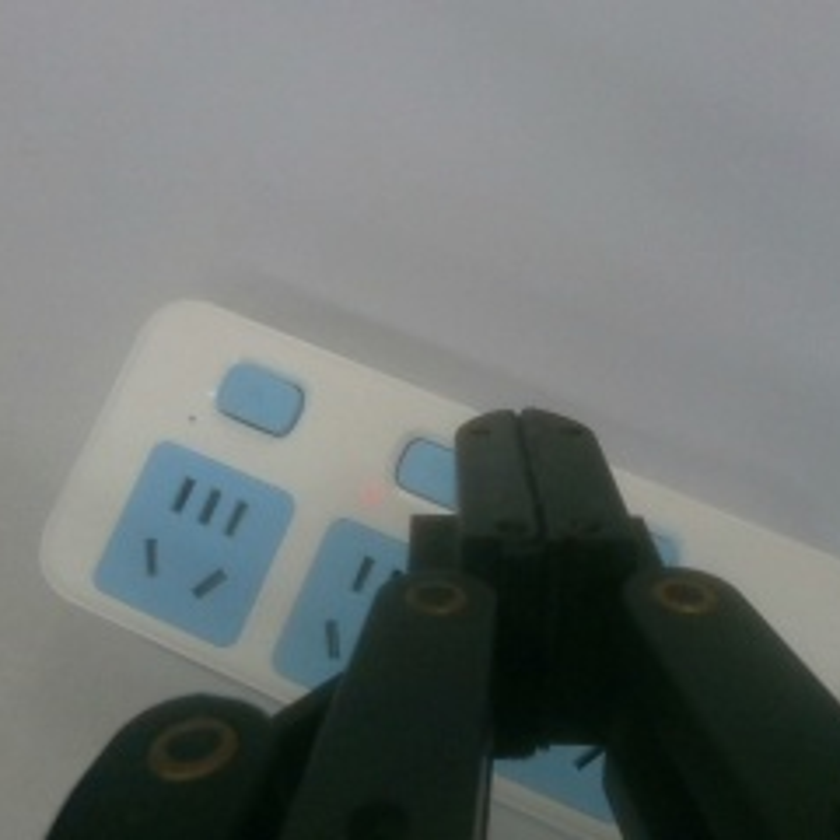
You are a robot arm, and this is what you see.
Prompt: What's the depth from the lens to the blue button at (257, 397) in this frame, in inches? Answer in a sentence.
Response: Along the camera's viewing axis, the blue button at (257, 397) is 6.4 inches out.

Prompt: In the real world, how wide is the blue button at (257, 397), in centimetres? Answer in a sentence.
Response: A gripper closing on the blue button at (257, 397) needs an opening of about 1.8 centimetres.

